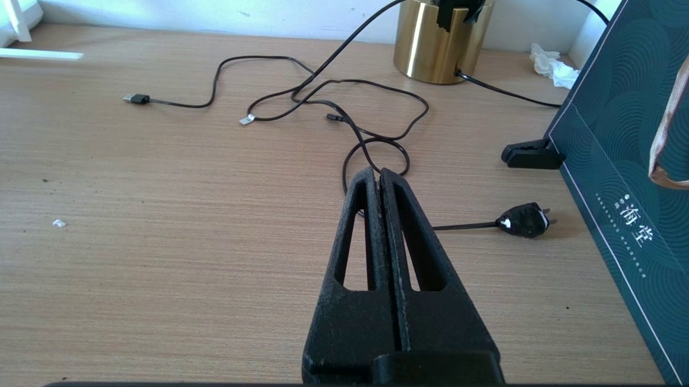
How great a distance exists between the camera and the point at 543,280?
12.09 inches

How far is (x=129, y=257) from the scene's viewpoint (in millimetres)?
305

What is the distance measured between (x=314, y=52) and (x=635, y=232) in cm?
45.3

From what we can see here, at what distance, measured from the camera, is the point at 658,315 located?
0.264 metres

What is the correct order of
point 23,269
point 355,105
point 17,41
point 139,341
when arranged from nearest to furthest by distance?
point 139,341, point 23,269, point 355,105, point 17,41

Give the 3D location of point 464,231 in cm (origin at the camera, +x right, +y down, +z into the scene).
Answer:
(11.2, 3.6, 33.9)

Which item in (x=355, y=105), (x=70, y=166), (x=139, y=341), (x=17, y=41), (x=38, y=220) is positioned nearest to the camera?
(x=139, y=341)

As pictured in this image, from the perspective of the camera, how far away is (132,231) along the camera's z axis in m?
0.323

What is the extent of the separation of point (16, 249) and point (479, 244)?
398 millimetres

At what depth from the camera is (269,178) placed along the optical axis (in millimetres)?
371

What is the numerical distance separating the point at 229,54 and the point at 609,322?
547 mm

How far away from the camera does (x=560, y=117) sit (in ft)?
1.340

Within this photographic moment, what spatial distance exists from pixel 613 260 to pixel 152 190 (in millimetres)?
428

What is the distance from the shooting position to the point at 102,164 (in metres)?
0.376

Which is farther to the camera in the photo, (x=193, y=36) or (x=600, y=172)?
(x=193, y=36)

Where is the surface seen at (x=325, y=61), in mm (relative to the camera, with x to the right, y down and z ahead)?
(-26, -181, 498)

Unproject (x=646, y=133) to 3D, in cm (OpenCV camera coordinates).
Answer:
(24.1, -4.8, 28.4)

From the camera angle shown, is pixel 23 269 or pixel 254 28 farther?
pixel 254 28

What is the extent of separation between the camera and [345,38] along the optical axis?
1.892 feet

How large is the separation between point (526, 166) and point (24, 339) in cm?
46.8

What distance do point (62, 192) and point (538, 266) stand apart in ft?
1.465

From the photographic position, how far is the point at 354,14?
0.551 metres

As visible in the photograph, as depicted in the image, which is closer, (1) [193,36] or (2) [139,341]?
(2) [139,341]
